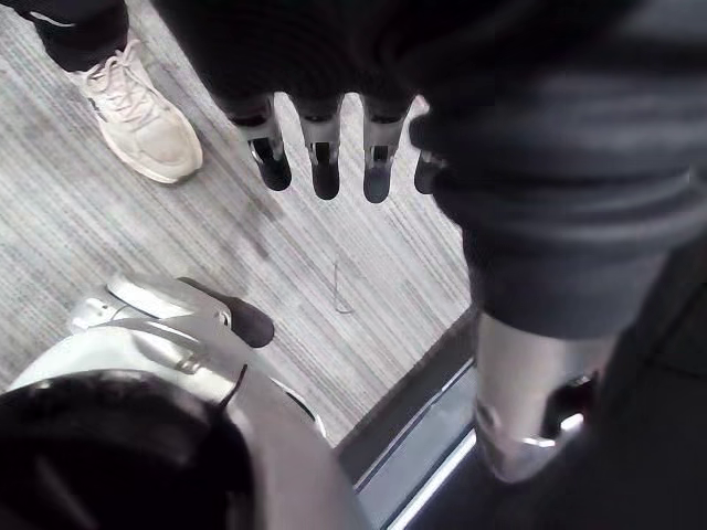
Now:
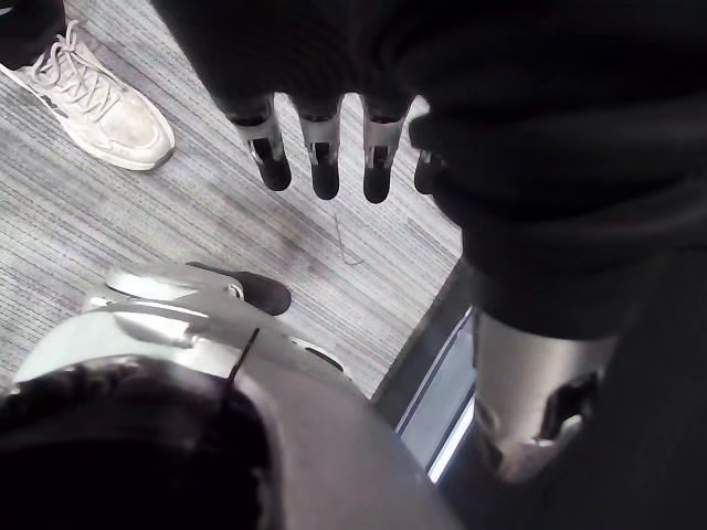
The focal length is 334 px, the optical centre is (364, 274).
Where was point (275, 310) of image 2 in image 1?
[256, 343]
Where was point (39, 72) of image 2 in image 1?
[91, 78]
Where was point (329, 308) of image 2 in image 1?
[309, 351]
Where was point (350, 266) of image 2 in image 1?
[340, 314]
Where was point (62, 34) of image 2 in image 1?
[121, 50]
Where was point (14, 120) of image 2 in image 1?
[57, 112]
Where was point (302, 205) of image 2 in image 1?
[307, 246]
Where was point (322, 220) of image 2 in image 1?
[322, 264]
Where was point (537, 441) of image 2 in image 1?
on the gripper
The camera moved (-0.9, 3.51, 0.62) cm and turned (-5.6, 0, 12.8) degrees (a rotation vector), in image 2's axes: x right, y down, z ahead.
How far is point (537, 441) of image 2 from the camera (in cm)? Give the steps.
In image 1: it moves with the camera, so can't triangulate
Depth by eye: about 8.9 cm
